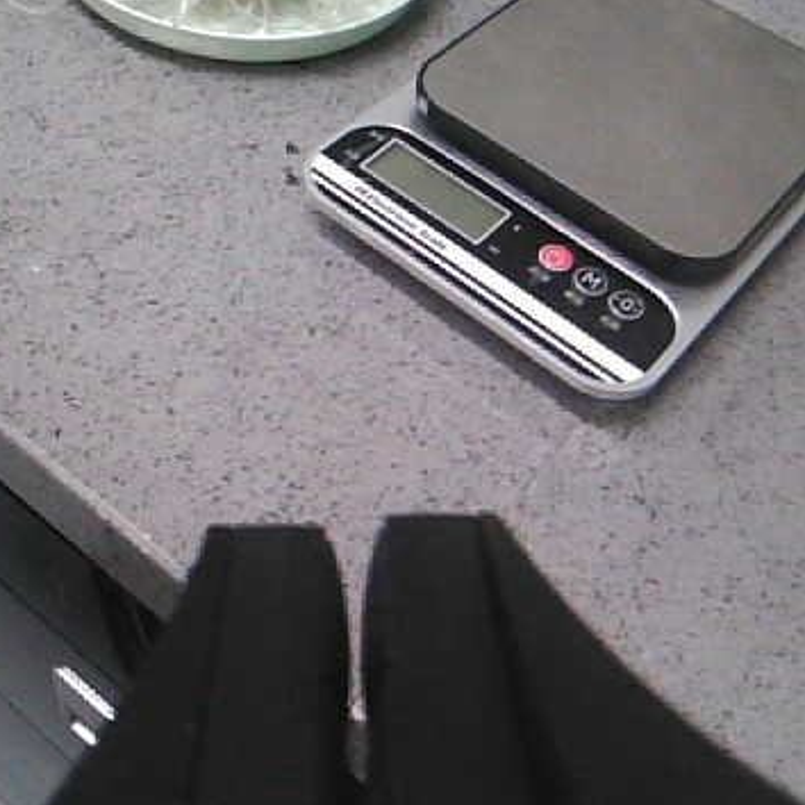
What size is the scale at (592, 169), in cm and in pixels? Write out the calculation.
Actual size ≈ 14.1 cm
Edge pixels: (464, 36), (745, 280)
Apparent size = √((745 − 464)² + (280 − 36)²) = 372 px
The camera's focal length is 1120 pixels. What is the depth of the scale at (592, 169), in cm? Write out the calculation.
Depth = focal length × actual size / apparent size = 1120 × 14.1 / 372 = 42.5 cm
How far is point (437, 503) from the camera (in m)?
0.35
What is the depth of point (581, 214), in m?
0.39
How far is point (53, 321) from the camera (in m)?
0.37
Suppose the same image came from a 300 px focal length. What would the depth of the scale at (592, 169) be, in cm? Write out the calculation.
Depth = focal length × actual size / apparent size = 300 × 14.1 / 372 = 11.4 cm
